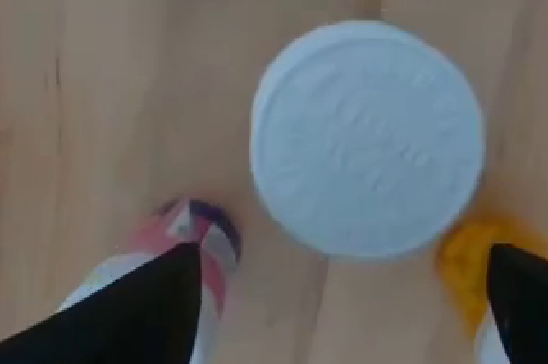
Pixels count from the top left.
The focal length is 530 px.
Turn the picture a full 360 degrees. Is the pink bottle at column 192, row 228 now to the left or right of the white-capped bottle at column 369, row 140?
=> Left
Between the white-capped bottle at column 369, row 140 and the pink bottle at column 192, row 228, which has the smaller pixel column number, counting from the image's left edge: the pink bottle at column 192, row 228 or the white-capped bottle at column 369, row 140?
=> The pink bottle
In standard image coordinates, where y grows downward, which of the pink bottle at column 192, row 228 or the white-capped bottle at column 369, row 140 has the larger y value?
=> The pink bottle
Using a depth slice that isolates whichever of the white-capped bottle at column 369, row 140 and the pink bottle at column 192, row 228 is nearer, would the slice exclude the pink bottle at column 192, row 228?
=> Yes
